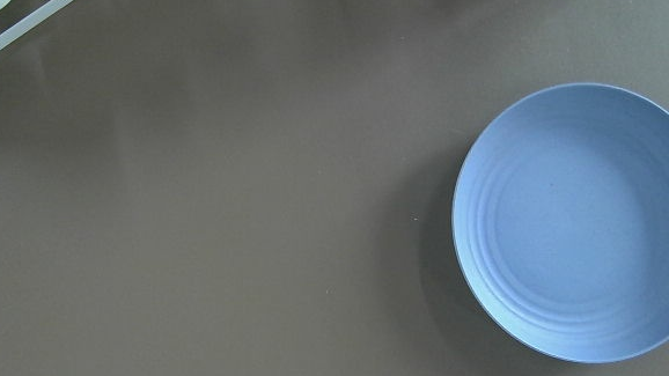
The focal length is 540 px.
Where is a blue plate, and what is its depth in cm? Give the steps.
Position in the image: (561, 197)
Endpoints: (560, 86), (560, 358)
Apparent size = 358 - 86 = 272 px
Real size ≈ 22.0 cm
Depth = focal length · real size / apparent size = 540 · 22.0 / 272 = 43.7 cm
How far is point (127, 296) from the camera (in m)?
0.437
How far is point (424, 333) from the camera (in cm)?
44.5
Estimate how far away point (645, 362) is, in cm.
45.3
